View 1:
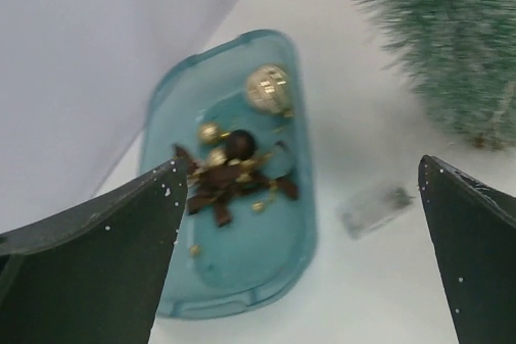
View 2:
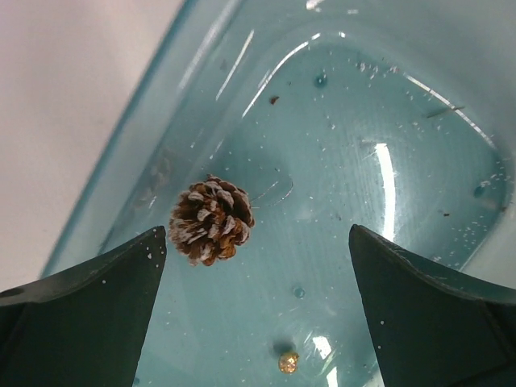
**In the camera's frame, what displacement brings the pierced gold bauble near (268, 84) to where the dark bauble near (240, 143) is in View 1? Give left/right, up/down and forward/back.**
3.9 centimeters to the left, 8.1 centimeters down, 1.2 centimeters forward

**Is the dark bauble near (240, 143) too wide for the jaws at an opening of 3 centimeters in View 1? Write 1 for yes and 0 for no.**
1

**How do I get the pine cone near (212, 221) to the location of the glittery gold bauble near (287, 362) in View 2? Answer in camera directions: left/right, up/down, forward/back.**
4.3 centimeters to the right, 10.5 centimeters down, 6.4 centimeters forward

